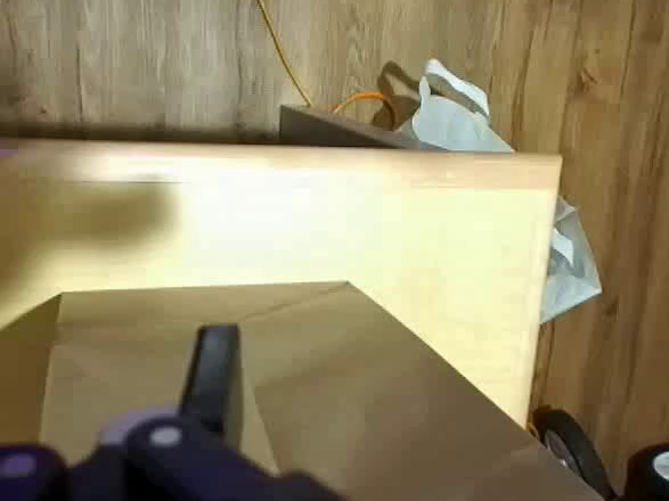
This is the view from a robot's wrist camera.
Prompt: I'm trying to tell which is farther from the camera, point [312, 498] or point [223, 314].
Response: Between point [312, 498] and point [223, 314], the greater distance from the camera belongs to point [223, 314].

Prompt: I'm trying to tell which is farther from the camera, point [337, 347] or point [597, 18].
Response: Between point [337, 347] and point [597, 18], the greater distance from the camera belongs to point [597, 18].

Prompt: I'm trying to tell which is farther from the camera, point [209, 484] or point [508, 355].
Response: Between point [209, 484] and point [508, 355], the greater distance from the camera belongs to point [508, 355].

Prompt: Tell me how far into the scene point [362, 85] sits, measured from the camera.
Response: The z-distance from the camera to point [362, 85] is 142.5 centimetres.

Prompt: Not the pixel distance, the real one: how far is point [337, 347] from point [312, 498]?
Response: A straight line from point [337, 347] to point [312, 498] would be 41.4 centimetres long.

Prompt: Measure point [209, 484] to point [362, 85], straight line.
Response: Between point [209, 484] and point [362, 85], the distance is 135.8 centimetres.

